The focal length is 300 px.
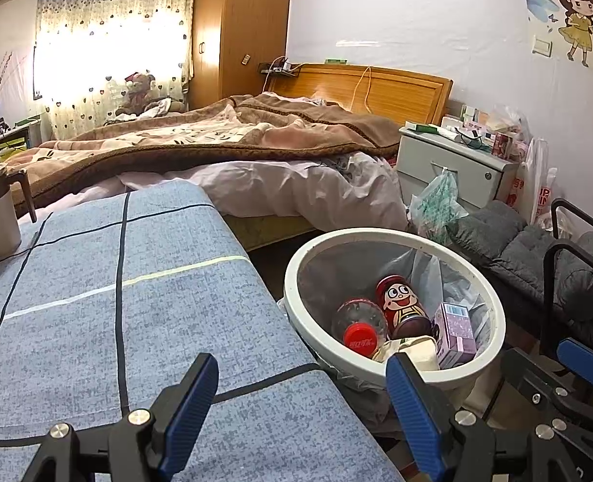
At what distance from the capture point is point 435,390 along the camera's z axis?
0.080 m

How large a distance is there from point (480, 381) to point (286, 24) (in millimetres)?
2589

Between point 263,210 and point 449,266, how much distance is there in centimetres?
53.1

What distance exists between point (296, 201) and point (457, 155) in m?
0.531

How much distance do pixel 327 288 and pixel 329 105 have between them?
4.924ft

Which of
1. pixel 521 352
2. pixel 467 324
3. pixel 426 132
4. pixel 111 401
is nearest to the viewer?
pixel 521 352

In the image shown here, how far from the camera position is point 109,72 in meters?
1.932

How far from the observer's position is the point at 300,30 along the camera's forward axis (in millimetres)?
1879

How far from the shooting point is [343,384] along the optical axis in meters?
0.212

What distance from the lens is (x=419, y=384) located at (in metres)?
0.084

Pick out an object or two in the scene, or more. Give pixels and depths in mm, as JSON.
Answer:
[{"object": "tabletop", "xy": [160, 314], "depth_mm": 235}]

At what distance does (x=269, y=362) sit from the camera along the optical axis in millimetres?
203

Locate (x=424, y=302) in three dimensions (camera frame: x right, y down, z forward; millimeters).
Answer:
(176, 81, 375)

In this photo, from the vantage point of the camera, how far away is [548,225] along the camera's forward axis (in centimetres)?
81.2

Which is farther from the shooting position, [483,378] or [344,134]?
[344,134]

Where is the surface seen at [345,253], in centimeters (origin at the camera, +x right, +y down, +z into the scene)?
(6.3, 1.6, 37.7)

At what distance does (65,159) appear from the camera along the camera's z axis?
98.4 centimetres

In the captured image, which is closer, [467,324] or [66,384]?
[66,384]
